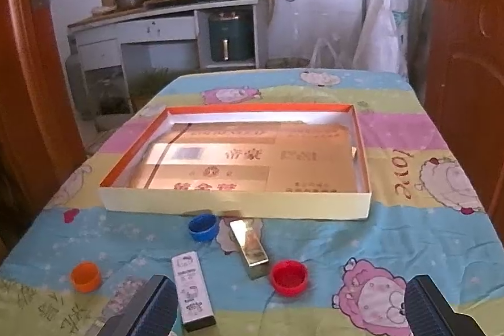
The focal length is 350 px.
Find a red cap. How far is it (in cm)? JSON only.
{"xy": [288, 277], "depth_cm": 28.9}
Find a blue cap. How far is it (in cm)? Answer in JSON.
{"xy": [203, 226], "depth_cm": 34.5}
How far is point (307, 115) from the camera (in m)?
0.53
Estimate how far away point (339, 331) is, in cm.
24.7
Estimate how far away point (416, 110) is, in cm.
59.4
